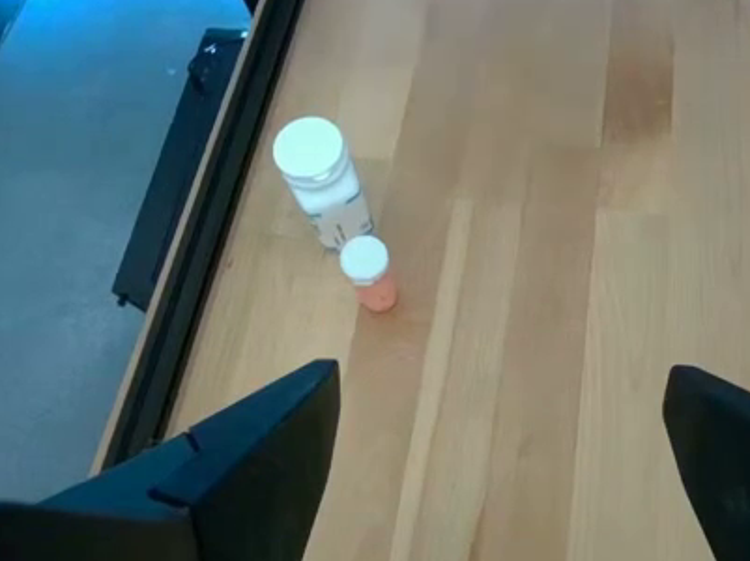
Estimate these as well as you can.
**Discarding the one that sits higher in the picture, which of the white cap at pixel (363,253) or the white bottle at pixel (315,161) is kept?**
the white cap

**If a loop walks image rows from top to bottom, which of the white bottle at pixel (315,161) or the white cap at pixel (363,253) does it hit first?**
the white bottle

